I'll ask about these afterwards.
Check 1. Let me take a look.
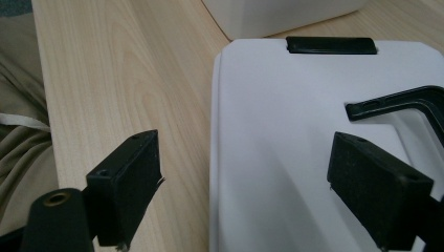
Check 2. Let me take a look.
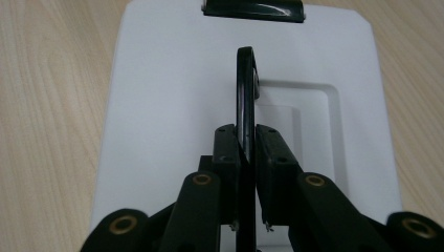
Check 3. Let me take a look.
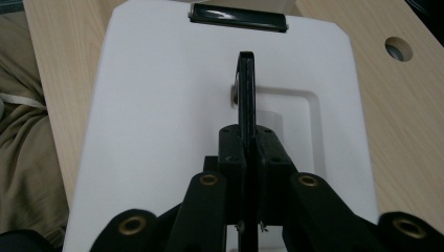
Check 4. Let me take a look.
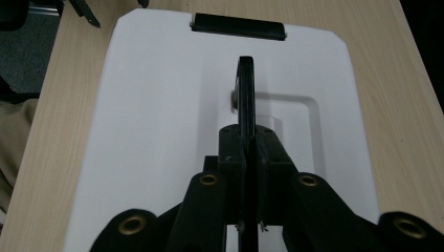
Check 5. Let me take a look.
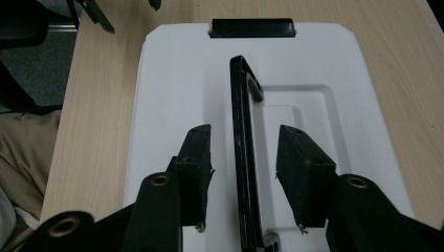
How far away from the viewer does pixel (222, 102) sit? 6.5 inches
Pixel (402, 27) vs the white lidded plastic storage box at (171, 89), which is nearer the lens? the white lidded plastic storage box at (171, 89)
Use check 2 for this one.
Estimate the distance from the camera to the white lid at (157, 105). 5.3 inches
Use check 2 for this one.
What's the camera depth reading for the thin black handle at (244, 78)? 3.8 inches
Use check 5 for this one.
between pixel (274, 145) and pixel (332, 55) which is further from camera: pixel (332, 55)
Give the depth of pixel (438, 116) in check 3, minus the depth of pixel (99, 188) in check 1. 10.8 inches
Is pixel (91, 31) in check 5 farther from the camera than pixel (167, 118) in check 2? yes
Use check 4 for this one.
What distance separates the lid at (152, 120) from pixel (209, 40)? 2.7 inches
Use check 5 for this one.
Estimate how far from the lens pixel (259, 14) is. 15.0 inches
